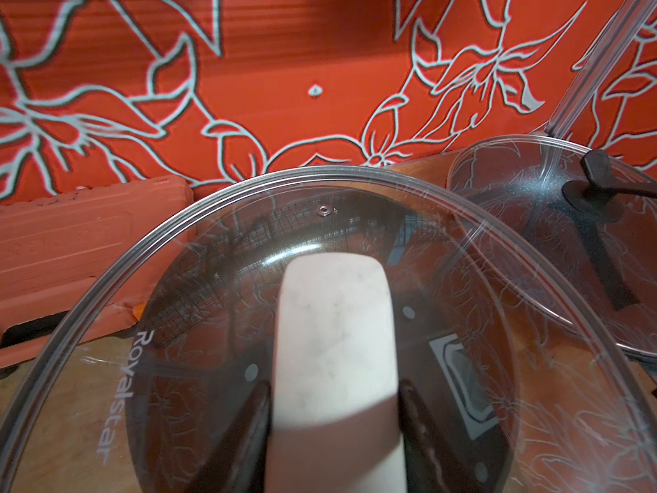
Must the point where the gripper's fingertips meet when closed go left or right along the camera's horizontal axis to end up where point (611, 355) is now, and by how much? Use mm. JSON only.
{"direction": "right", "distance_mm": 137}

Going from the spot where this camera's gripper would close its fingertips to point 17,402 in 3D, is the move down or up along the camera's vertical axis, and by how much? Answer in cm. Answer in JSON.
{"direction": "down", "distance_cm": 1.9}

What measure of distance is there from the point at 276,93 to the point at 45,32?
22.5 centimetres

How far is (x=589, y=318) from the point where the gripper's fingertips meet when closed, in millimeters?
145

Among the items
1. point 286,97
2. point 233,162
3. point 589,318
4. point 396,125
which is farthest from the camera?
point 396,125

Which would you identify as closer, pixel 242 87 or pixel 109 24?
pixel 109 24

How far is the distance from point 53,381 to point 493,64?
0.635 metres

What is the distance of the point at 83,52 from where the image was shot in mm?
276

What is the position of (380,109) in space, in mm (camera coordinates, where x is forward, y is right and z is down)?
(445, 86, -211)

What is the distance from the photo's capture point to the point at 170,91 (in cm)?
32.7

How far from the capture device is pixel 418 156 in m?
0.546

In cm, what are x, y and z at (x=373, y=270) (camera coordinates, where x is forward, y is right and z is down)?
(10.5, 1.7, 0.8)

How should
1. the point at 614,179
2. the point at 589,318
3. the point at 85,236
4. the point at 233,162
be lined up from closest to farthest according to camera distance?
the point at 589,318, the point at 614,179, the point at 85,236, the point at 233,162

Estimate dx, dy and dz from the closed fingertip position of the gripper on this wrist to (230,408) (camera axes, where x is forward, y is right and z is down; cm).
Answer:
(7.2, -6.0, 4.3)

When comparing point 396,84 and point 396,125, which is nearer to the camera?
point 396,84

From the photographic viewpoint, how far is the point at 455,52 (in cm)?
42.1

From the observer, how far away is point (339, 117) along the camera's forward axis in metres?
0.428

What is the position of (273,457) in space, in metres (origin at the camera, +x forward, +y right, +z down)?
(0.081, -0.016, 0.057)

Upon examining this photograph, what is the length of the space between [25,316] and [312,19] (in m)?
0.416

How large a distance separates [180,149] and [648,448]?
472mm

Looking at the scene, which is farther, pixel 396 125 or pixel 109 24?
pixel 396 125

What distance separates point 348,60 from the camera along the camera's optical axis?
37.5 cm

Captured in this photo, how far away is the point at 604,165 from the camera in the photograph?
288 mm

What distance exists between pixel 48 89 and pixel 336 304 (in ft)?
1.277

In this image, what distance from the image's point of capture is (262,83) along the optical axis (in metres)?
0.356

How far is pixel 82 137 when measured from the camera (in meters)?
0.328

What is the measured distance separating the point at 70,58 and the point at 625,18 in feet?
2.749
